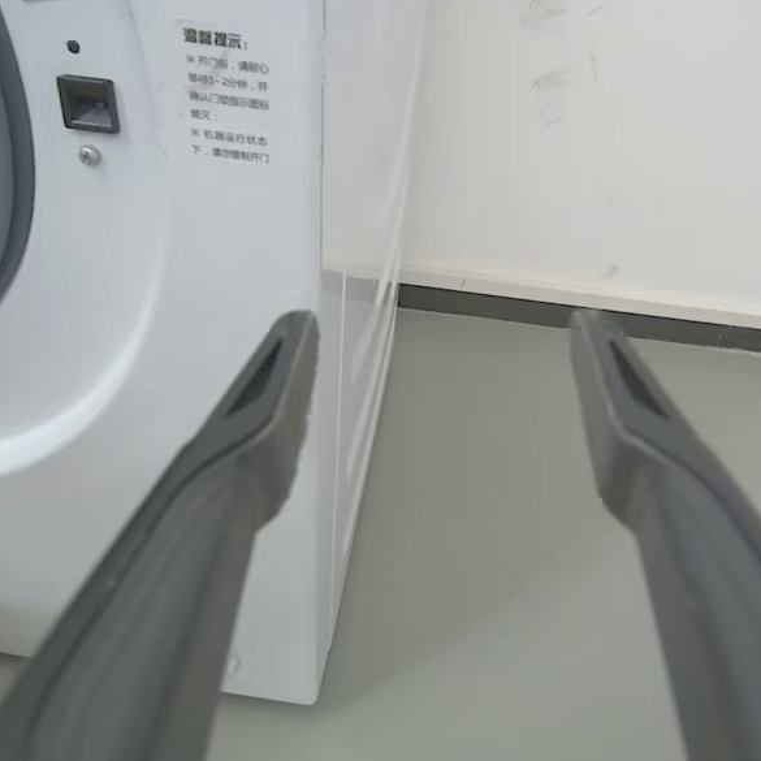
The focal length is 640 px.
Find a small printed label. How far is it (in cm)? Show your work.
Position in the image: (230, 83)
Edge pixels: (225, 31), (225, 159)
Size in the image = 159 − 31 = 128 px
True size ≈ 4.7 cm
Depth = focal length × true size ÷ size in the image = 640 × 4.7 ÷ 128 = 23.5 cm
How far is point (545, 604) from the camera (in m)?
0.61
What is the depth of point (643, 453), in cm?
8.3
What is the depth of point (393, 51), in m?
0.43
